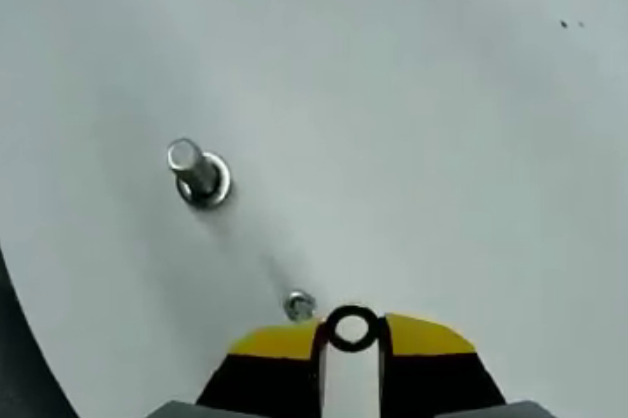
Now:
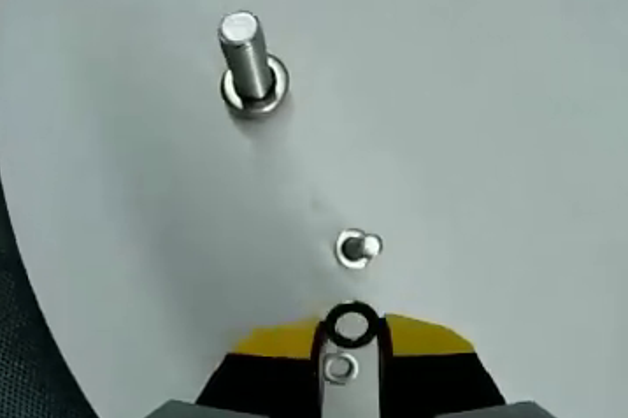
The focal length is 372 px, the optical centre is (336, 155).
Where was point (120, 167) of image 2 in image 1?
[100, 241]
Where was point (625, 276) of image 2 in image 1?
[544, 329]
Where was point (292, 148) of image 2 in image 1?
[238, 230]
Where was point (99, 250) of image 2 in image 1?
[87, 307]
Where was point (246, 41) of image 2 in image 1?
[188, 167]
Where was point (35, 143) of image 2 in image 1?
[27, 213]
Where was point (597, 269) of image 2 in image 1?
[513, 325]
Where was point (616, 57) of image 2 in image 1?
[552, 122]
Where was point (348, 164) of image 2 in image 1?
[284, 244]
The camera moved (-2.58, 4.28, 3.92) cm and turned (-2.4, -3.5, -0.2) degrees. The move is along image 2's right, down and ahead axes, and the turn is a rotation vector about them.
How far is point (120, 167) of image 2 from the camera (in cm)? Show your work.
In image 1: (100, 241)
Lens distortion: too large to triangulate
Depth by eye ≈ 18.8 cm
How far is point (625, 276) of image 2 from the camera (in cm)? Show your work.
In image 1: (544, 329)
Lens distortion: too large to triangulate
Depth by eye ≈ 19.4 cm
